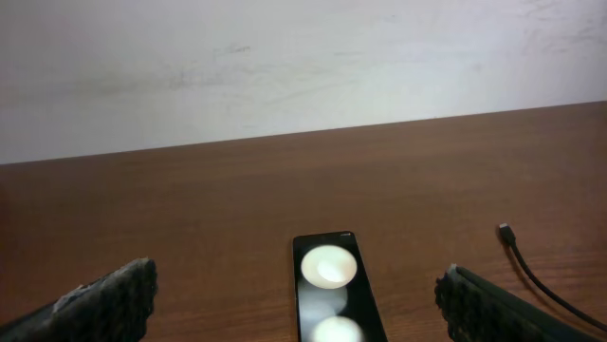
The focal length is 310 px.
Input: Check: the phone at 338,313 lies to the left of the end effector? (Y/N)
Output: N
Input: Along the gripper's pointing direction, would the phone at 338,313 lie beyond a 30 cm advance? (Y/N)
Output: N
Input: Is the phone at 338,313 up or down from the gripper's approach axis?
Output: down
